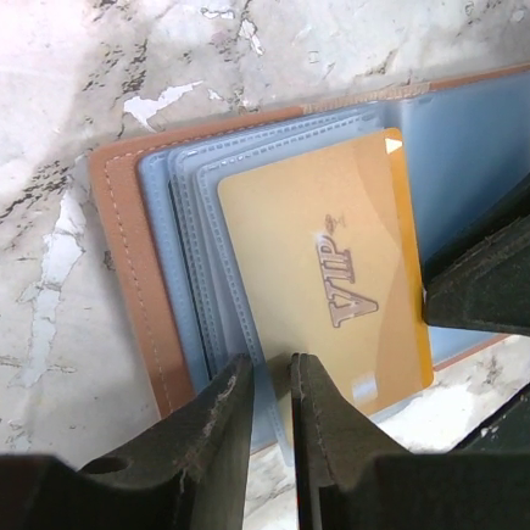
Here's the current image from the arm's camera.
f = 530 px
Input: Where is the gold-toned credit card at (318, 210) left-right relative to the gripper fingers, and how far in centimeters? Leave out the unit. Positive means right.
Output: 1.2
Input: Along the approach direction, how far is the gold-toned credit card at (318, 210) past the fingertips in centimeters? Leave out the unit.
Output: 2.8
